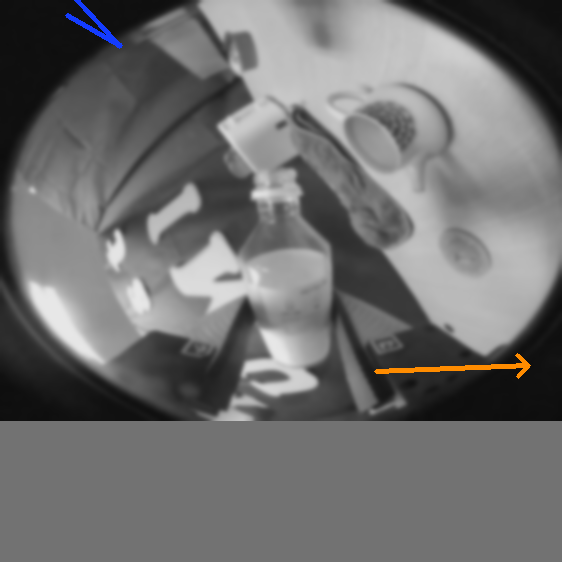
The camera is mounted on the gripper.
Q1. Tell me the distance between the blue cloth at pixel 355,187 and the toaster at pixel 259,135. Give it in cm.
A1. 26.3 centimetres

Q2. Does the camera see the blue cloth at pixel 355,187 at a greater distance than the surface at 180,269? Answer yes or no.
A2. no

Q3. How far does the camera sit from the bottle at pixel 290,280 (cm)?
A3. 9.3 centimetres

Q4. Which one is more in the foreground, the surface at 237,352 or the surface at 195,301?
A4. the surface at 237,352

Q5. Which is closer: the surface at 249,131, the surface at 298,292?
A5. the surface at 298,292

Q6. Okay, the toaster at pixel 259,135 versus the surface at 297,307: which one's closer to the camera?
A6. the surface at 297,307

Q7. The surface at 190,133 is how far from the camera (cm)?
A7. 51.6 centimetres

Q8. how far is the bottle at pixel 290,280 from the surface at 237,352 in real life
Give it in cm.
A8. 5.7 centimetres

